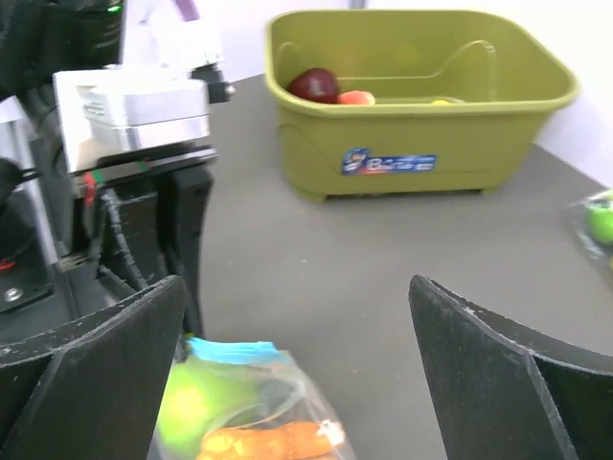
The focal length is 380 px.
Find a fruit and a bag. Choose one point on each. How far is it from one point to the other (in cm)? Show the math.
Fruit: pixel (316, 85), depth ≈ 58.4 cm
Bag: pixel (215, 412), depth ≈ 26.3 cm
Offset in the image plane ≈ 36.5 cm
Depth offset = 58.4 − 26.3 = 32.1 cm
Distance = √(offset in the image plane² + depth offset²) = √(36.5² + 32.1²) = 48.6 cm
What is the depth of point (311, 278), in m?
0.457
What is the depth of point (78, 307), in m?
0.430
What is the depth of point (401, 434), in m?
0.348
